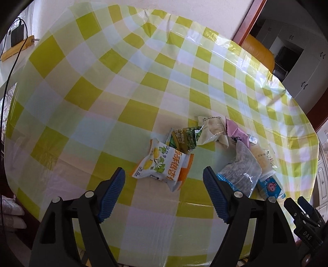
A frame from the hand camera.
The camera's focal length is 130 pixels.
Operator: Say the depth of the small green pea packet at pixel (185,139). Report lengths in cm.
Robot: 16.2 cm
Operator: Say the depth of the pink packet at pixel (235,133). Report lengths in cm.
Robot: 20.0 cm
Operator: Say the depth of the pale bun packet at pixel (211,131). Report lengths in cm.
Robot: 19.7 cm
Operator: Say the depth of the white-and-orange packet at pixel (164,167). Report lengths in cm.
Robot: 13.4 cm
Operator: Say the depth of the surface at (249,171). Report lengths in cm.
Robot: 16.1 cm
